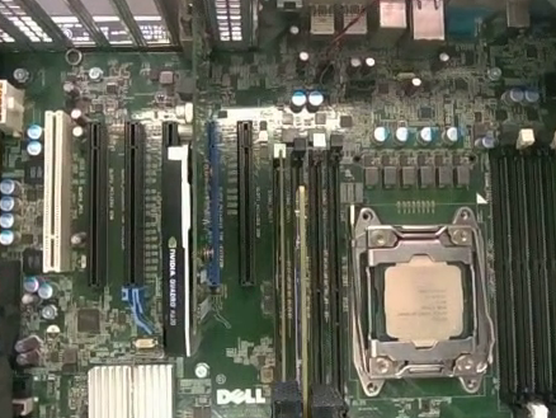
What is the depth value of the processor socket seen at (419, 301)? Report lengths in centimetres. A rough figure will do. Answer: 27 cm
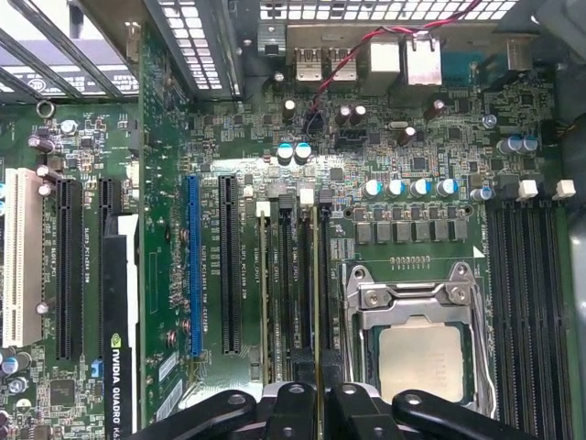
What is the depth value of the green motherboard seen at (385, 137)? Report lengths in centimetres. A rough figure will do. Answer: 20 cm
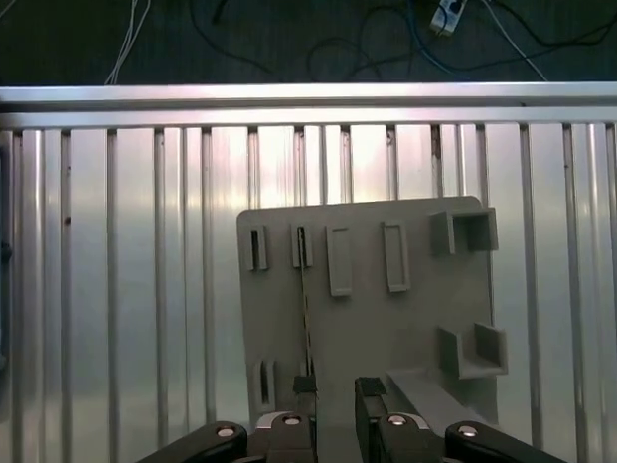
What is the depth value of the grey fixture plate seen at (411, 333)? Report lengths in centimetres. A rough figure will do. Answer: 32 cm
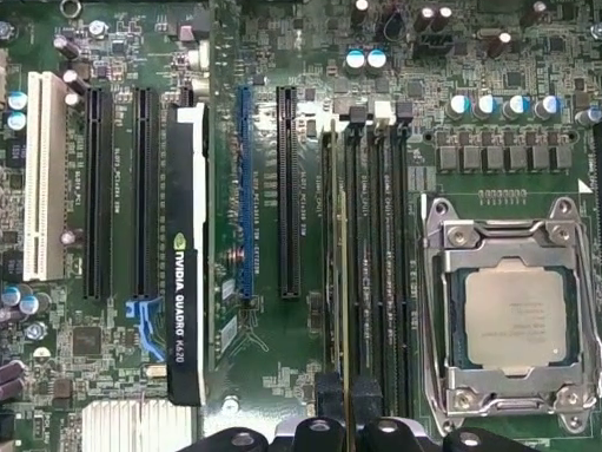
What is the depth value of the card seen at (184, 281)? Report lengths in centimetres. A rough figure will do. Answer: 13 cm
